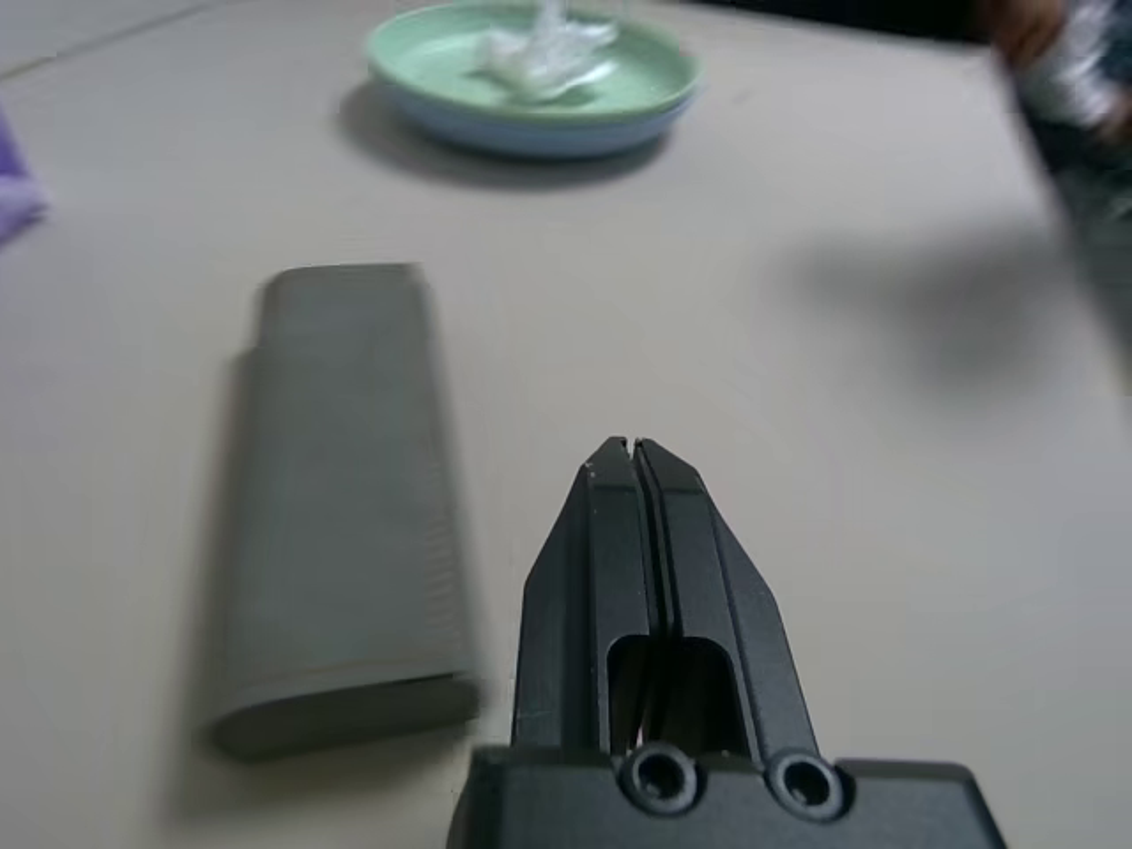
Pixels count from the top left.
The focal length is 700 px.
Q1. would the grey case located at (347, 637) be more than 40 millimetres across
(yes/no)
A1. yes

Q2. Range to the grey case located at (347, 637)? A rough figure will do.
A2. ~15 centimetres

